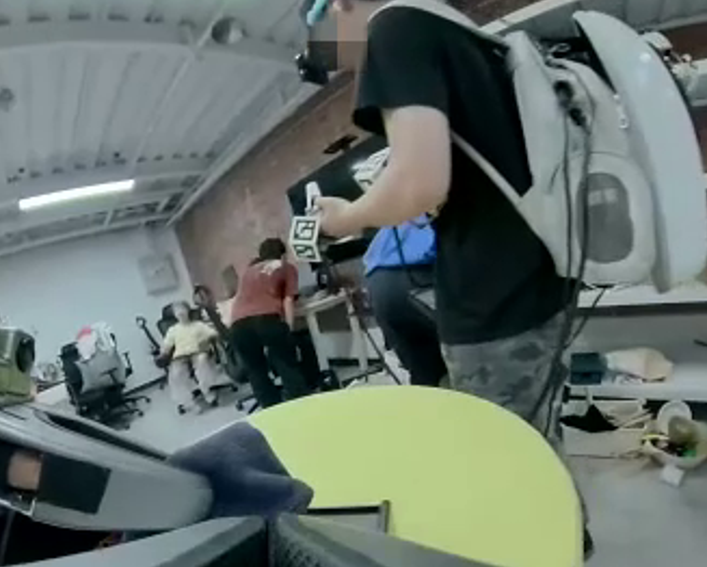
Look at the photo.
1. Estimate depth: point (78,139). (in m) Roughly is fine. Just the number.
2.6
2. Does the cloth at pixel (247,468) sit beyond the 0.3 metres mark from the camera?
No.
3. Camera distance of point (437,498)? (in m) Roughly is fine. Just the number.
0.3
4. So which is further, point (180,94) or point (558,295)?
point (180,94)
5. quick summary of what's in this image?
A tilted wide-angle view of a workshop-like room, with a round table and a dark cloth up close, a person wearing a backpack and holding a device with square markers beside it, and other people and office chairs further back.
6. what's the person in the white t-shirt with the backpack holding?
Their t-shirt is black, not white, and they're holding a small device with black-and-white square markers on it.
